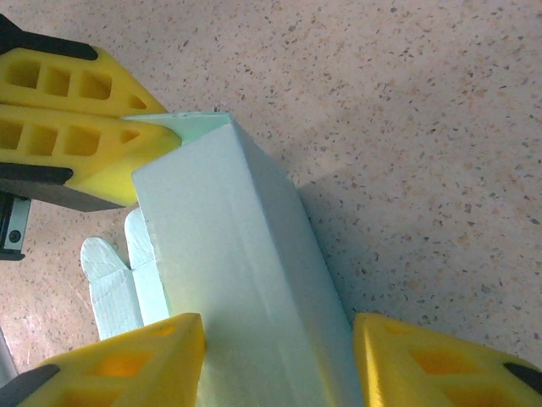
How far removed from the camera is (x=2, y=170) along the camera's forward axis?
0.341 feet

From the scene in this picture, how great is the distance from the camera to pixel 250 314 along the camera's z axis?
0.300 ft

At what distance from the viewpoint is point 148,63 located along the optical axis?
0.263m

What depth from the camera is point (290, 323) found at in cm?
8.8

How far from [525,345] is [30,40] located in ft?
0.782

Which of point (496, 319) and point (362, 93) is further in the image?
point (362, 93)

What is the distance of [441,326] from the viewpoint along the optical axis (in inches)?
6.54

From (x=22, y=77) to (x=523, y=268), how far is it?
0.223m

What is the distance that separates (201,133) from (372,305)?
5.05 inches

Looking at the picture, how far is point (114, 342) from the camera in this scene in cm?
7.3

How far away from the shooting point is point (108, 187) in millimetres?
118

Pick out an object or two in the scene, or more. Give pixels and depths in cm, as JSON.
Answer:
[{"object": "paper box", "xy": [229, 246], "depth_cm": 9.7}]

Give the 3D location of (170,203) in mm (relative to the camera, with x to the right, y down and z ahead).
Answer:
(-32, -1, 105)

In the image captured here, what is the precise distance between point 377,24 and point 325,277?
151 mm

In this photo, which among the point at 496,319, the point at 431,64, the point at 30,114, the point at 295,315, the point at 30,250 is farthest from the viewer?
the point at 30,250

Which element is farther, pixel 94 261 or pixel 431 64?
pixel 94 261

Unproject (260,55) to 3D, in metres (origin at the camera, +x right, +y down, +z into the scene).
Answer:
(-0.008, -0.103, 0.224)

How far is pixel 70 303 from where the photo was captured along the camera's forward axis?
0.269 metres
